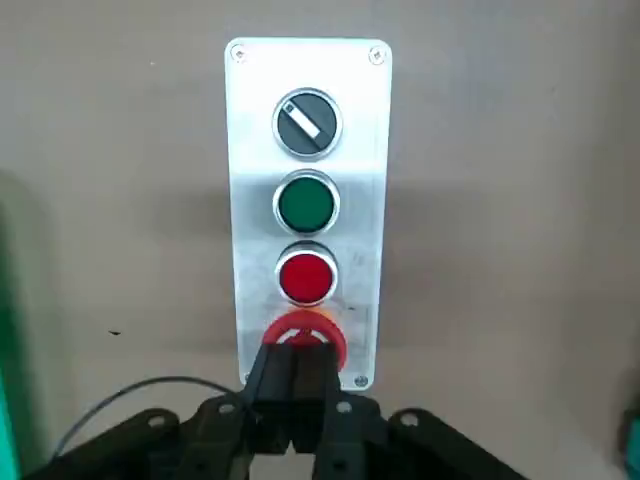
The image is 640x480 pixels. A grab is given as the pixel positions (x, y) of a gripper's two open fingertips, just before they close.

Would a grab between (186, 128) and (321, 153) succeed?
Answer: No

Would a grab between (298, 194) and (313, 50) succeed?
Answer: No

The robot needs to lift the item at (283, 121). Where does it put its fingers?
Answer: [[251, 151], [363, 99]]

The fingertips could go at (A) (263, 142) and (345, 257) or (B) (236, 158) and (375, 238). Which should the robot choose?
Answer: B

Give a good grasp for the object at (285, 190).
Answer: [[248, 200], [361, 200]]

